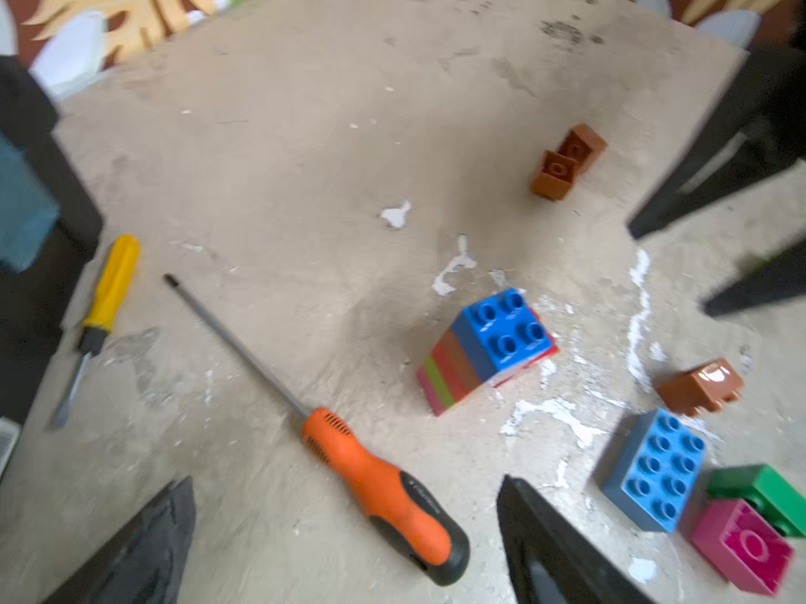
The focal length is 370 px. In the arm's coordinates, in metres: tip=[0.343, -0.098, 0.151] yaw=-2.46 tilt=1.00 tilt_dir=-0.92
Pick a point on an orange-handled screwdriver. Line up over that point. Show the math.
Orange-handled screwdriver: pixel (387, 505)
Spot straight below the gripper: (339, 513)
Error right in the image ≈ 0.025 m
Error up in the image ≈ 0.003 m
Image right, in the arm's axes = (cos(yaw), sin(yaw)) = (cos(-2.46), sin(-2.46)) = (-0.777, -0.630)
Image up, in the arm's axes = (-sin(yaw), cos(yaw)) = (0.630, -0.777)
Move = error right × image right + error up × image up = 0.025 × (-0.777, -0.630) + 0.003 × (0.630, -0.777) = (-0.018, -0.018) m
New position = tip + move = (0.343, -0.098) + (-0.018, -0.018) = (0.325, -0.116) m
Length of the move = √((-0.018)² + (-0.018)²) = 0.025 m
Lined up before moving (within 0.02 m)? 0.025 ≥ 0.02, so no
